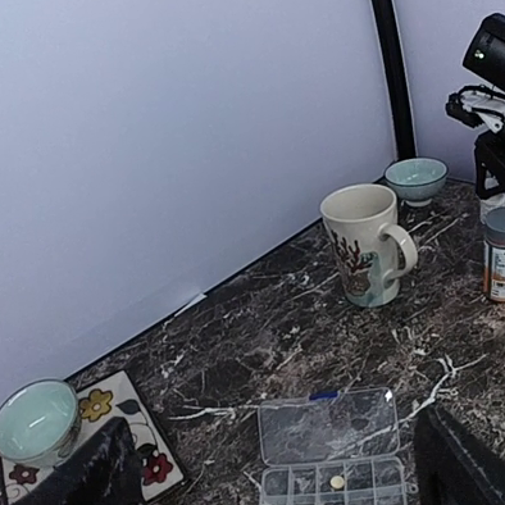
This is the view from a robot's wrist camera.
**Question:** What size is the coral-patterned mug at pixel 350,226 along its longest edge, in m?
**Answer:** approx. 0.153 m

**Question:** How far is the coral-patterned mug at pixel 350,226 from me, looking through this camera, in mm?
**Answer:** approx. 486 mm

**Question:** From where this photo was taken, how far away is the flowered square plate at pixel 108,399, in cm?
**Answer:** approx. 48.7 cm

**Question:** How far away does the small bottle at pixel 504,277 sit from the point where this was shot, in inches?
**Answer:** approx. 18.3 in

